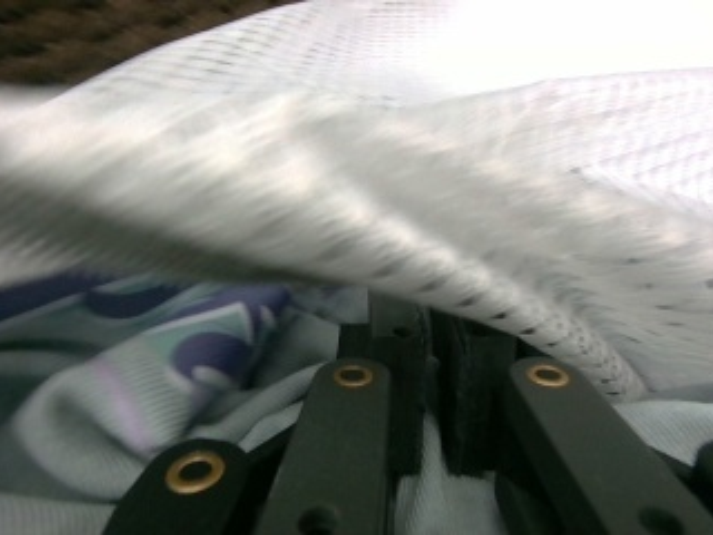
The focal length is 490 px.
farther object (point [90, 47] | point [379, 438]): Point [90, 47]
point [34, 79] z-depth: 161 millimetres
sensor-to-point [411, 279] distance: 79 millimetres
